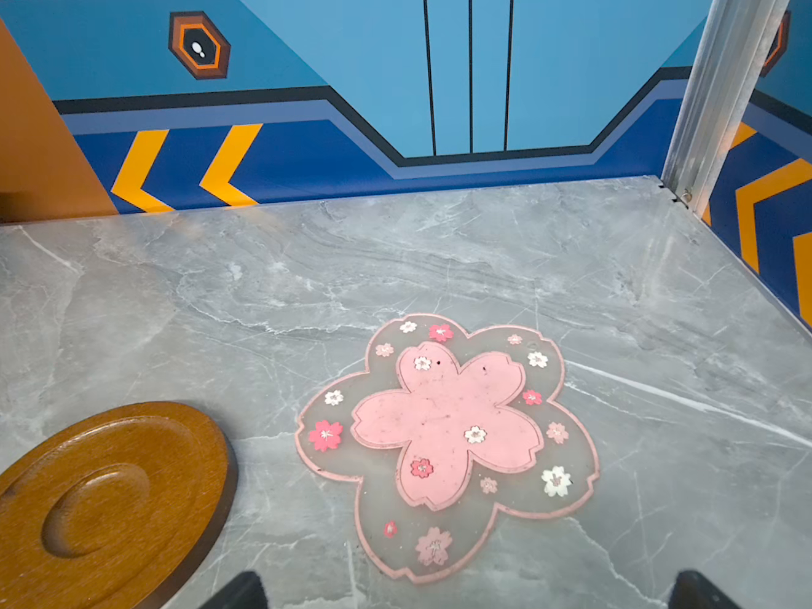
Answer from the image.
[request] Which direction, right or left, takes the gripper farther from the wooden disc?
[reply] Right
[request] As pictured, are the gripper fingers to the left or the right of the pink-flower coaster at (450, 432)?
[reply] Right
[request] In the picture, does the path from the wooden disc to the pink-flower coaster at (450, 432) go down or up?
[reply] Up
